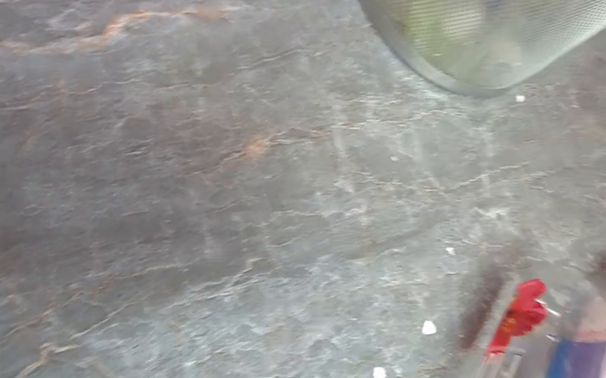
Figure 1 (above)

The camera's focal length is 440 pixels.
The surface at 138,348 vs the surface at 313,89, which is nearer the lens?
the surface at 138,348
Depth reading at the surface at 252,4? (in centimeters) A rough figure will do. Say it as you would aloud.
thirty-four centimetres
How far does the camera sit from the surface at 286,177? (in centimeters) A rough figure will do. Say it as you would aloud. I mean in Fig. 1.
thirty-one centimetres
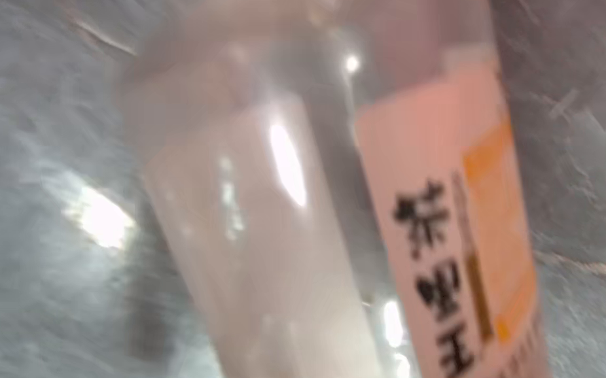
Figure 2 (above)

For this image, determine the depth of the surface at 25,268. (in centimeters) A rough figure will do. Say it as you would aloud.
eleven centimetres
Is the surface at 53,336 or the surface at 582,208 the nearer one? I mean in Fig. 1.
the surface at 53,336
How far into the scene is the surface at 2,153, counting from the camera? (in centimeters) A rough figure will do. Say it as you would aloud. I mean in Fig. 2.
ten centimetres
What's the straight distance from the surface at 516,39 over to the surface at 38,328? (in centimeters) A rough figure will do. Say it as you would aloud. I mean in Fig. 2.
thirteen centimetres
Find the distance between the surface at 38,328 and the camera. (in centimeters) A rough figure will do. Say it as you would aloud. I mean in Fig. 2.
eleven centimetres
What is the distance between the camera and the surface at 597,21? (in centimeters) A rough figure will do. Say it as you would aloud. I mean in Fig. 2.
ten centimetres
